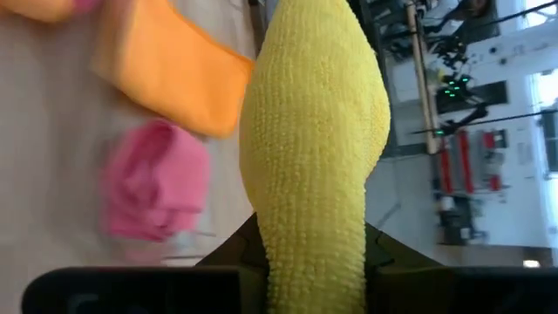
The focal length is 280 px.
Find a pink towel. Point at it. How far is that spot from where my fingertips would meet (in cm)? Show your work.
Where the fingertips would meet: at (305, 206), depth ≈ 10.9 cm
Pink towel: at (155, 180), depth ≈ 22.1 cm
Ahead = object depth − fingertip depth = 22.1 − 10.9 = 11.2 cm
Right of the fingertips ≈ -10.6 cm
Down from the fingertips ≈ -0.2 cm
Total distance = √(ahead² + right² + down²) = √(11.2² + (-10.6)² + (-0.2)²) = 15.4 cm
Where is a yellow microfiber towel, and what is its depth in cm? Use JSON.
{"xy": [315, 118], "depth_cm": 7.8}
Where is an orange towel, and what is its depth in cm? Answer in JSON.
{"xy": [183, 75], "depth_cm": 28.2}
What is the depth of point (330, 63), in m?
0.088
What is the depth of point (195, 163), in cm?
25.6
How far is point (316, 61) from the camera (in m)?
0.087
